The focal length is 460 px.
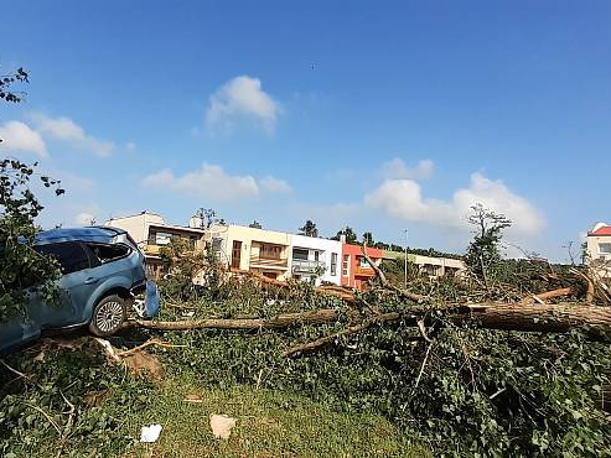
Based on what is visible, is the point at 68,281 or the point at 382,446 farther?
the point at 68,281

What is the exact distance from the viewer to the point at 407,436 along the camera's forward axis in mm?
4860

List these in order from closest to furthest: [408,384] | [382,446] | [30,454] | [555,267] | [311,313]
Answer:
[30,454] → [382,446] → [408,384] → [311,313] → [555,267]

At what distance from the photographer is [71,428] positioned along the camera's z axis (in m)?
4.13

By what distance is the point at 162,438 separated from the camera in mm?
4296

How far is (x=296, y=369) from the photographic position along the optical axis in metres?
6.26

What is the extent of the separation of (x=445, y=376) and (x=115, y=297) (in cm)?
474

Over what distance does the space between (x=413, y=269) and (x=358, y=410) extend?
351 centimetres

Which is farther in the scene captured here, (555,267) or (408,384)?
(555,267)

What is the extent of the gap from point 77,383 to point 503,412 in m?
4.61

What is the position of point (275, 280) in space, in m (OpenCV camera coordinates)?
(-0.64, 1.08, 9.57)

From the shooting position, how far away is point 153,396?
5175mm

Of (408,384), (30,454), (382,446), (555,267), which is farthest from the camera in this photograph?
(555,267)

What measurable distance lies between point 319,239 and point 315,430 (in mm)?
43735

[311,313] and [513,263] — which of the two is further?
[513,263]

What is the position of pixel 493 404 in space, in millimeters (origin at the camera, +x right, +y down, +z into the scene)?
(1957, 1851, 5109)

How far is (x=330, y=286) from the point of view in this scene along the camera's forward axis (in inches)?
329

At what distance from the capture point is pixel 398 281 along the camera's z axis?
25.6 feet

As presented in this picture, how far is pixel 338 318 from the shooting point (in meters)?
6.68

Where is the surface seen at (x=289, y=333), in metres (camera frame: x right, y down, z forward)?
(-0.26, 1.56, 6.83)

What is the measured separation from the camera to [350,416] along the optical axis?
206 inches

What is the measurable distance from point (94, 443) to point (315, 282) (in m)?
5.55

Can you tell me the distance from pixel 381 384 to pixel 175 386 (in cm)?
258
